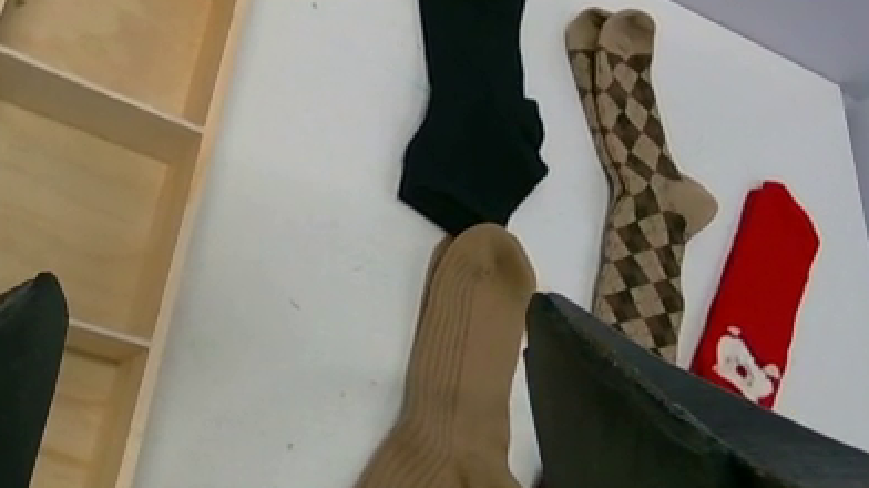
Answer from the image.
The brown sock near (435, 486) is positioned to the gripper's right.
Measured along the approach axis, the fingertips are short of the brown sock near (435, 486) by 10.5 centimeters.
